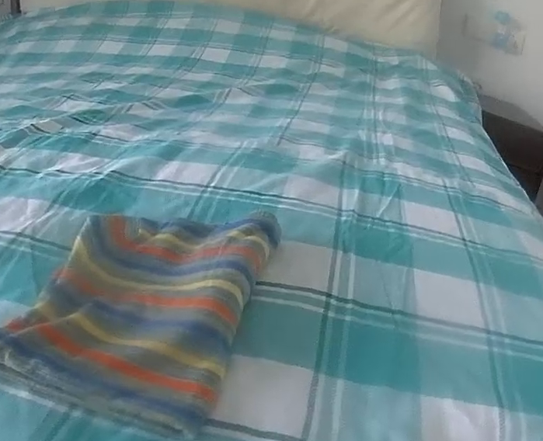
1. Tell me how far it is between the surface at (462, 32) and the surface at (320, 189). Answer in centimetres. Reply in plain English.
In the real scene, the surface at (462, 32) and the surface at (320, 189) are separated by 150.1 centimeters, point to point.
2. So how far away from us is the surface at (32, 191) in this picture in centimetres? Reply in plain English.
The surface at (32, 191) is at a depth of 57.2 centimeters.
3. how far is it the surface at (32, 191) to the surface at (505, 300)
Answer in centimetres. Reply in plain English.
Taking depth into account, the surface at (32, 191) and the surface at (505, 300) are 58.6 centimeters apart.
4. Looking at this photo, what's the depth of the surface at (320, 189) in centimetres? Reply in plain English.
The range from the camera to the surface at (320, 189) is 63.7 centimeters.
5. Kindly provide the distance between the surface at (26, 34) and the surface at (405, 236). Answer in centimetres. Reply in plain English.
The estimated distance from the surface at (405, 236) to the surface at (26, 34) is 157.6 centimeters.
6. i need the depth for the surface at (462, 32)
Answer in centimetres. Reply in plain English.
From the lens, the surface at (462, 32) is about 172.3 centimeters away.
